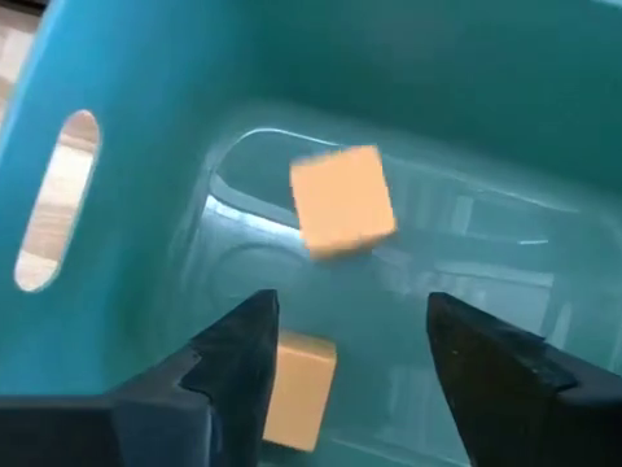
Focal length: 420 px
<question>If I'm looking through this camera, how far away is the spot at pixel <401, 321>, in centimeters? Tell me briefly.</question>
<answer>Looks like 15.5 cm.</answer>
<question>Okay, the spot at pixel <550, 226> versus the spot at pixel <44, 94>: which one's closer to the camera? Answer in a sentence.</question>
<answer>The spot at pixel <44, 94> is the nearer one.</answer>
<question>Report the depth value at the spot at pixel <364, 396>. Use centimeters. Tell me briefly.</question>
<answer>Roughly 15.4 cm from the viewpoint.</answer>
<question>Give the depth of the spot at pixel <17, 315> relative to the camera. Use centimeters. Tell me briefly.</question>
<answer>10.4 cm.</answer>
